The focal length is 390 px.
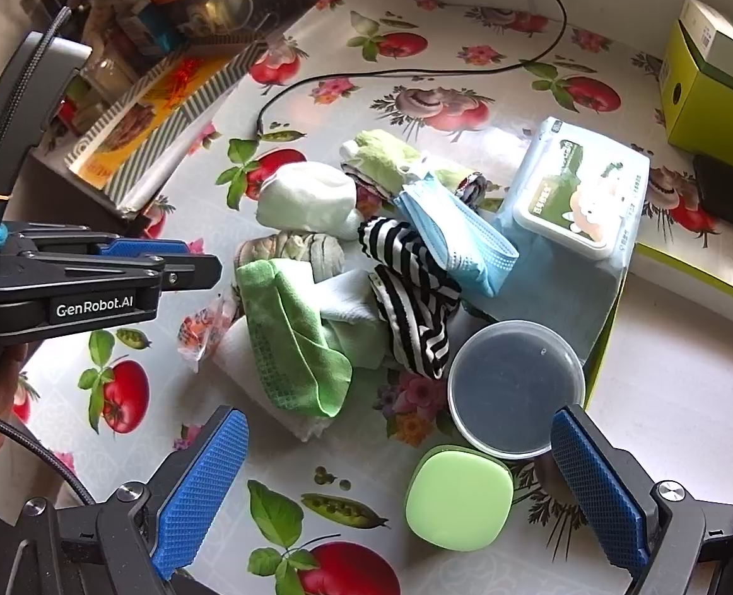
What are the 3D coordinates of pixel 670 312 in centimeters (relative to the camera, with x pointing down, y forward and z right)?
(1.1, 22.2, 22.3)

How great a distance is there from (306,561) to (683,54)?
559mm

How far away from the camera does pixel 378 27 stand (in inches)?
17.53

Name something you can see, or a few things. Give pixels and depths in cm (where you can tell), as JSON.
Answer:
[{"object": "white sock", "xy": [306, 196], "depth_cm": 24.9}, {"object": "round clear-lidded container", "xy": [514, 386]}, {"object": "blue face mask", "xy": [453, 231], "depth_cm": 19.2}, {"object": "green cloth", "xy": [296, 338], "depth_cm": 21.7}, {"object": "black-and-white striped cloth", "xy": [415, 287], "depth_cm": 22.5}, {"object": "open white box lid", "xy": [712, 387], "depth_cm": 18.9}]

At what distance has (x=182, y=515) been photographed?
0.234 ft

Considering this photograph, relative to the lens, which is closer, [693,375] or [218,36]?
[693,375]

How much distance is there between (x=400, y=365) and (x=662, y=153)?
1.090 ft

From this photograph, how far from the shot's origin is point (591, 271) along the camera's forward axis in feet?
0.637

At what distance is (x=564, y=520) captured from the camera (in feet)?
0.617

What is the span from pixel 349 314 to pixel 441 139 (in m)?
0.209

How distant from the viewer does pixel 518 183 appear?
0.756 ft

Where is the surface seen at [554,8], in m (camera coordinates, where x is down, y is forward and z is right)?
(-0.402, 0.377, 0.249)

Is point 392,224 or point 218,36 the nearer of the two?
point 392,224

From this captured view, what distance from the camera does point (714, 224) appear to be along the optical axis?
9.48 inches

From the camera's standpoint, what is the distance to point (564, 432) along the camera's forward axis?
96 mm

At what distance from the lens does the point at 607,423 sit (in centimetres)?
20.5

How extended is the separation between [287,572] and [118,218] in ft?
1.424

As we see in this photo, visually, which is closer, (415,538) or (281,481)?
(415,538)
